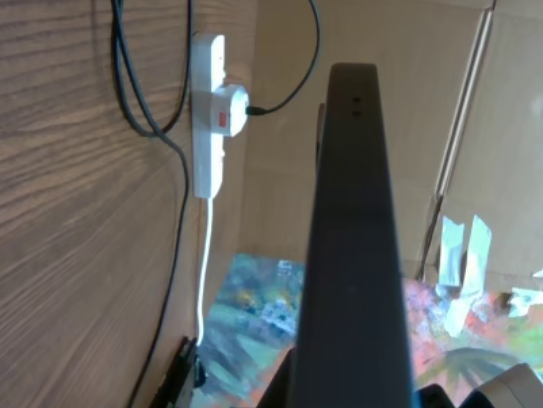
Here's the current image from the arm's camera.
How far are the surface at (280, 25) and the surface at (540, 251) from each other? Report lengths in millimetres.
800
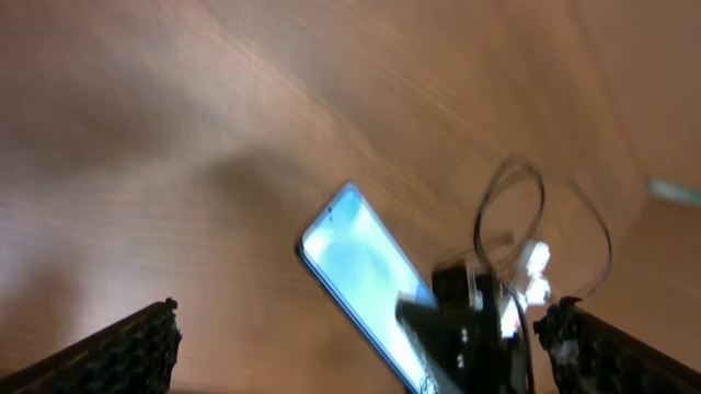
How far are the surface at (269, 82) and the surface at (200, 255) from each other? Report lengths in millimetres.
193
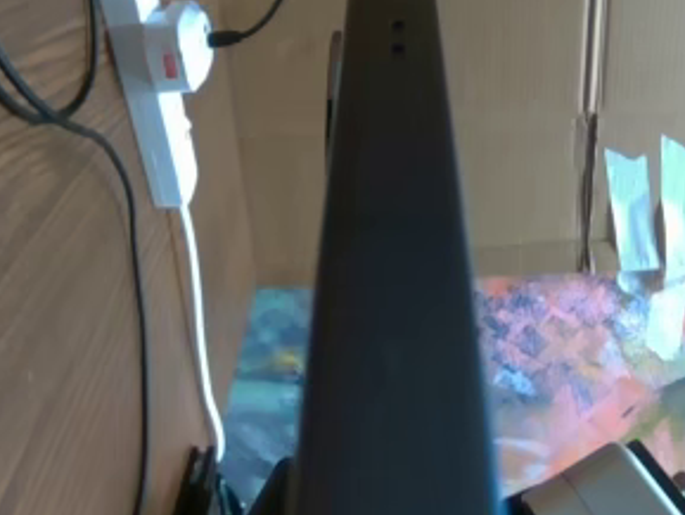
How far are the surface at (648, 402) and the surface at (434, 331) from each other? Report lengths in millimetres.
1234
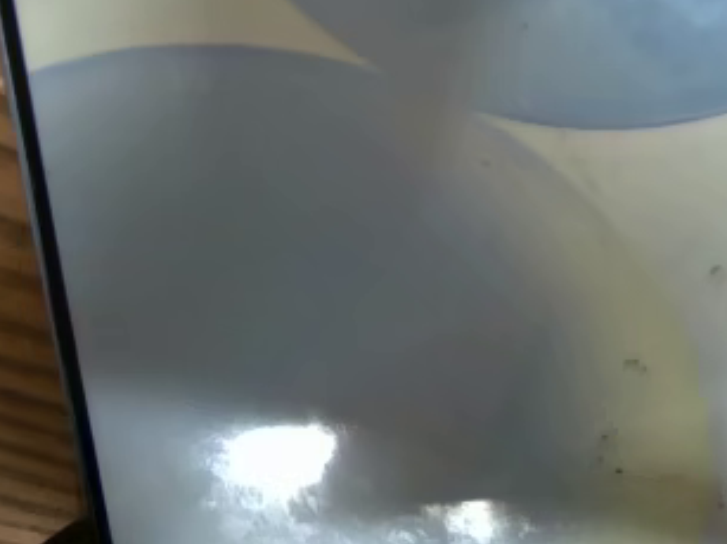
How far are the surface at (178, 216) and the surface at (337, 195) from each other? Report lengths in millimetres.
15
